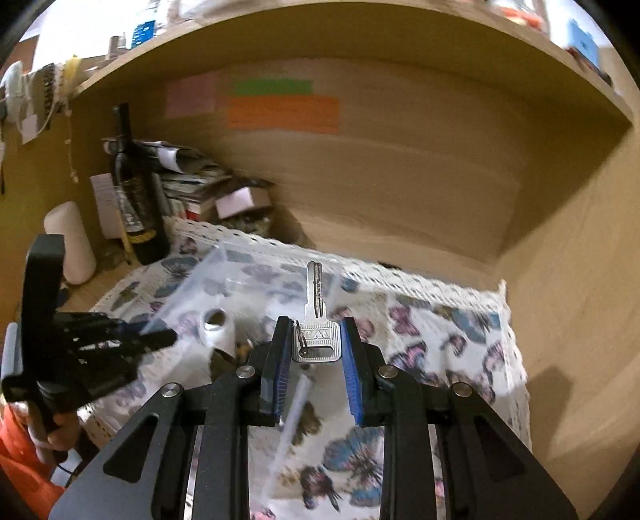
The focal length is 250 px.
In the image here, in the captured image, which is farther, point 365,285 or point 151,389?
point 365,285

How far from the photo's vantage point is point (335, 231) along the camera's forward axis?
1.465ft

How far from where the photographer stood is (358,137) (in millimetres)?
343

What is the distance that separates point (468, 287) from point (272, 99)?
1.600 ft

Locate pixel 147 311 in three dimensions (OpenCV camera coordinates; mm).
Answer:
(-236, 66, 288)

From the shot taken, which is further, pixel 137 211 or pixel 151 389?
pixel 137 211

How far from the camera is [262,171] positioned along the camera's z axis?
42.5 centimetres

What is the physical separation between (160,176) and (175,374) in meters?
0.32

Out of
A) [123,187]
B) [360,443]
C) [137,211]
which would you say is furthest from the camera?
[137,211]

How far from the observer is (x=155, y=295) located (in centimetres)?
31.5

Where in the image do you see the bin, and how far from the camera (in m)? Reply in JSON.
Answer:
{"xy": [223, 272], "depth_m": 0.364}

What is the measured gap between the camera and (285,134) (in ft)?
1.23

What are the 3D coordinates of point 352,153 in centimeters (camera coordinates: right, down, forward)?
(6.0, -17.7, 36.0)

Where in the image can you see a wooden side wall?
[568, 280]

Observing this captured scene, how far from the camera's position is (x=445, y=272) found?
412 millimetres

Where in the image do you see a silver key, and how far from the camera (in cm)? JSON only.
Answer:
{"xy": [316, 320], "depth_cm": 12.4}

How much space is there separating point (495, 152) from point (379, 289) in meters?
0.29

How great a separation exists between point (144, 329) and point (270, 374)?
0.19 m

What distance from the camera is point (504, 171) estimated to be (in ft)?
0.92

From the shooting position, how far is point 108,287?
326 mm
